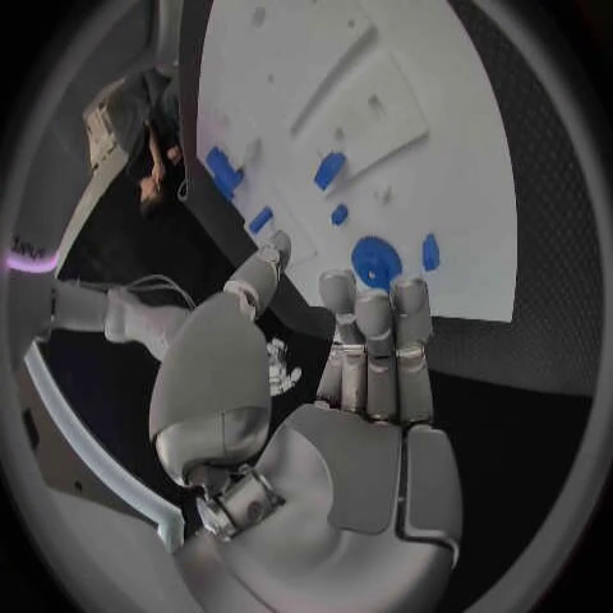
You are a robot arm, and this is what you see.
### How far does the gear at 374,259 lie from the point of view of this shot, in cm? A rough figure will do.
The gear at 374,259 sits about 18 centimetres away.

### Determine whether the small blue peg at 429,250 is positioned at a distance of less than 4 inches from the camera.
no

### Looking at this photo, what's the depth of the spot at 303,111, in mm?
Maybe 117 millimetres.

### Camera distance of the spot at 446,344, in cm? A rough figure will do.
About 21 centimetres.

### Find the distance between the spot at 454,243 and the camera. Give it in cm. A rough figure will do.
The depth is 12 centimetres.

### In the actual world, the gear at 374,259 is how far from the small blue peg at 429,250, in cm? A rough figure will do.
Around 6 centimetres.

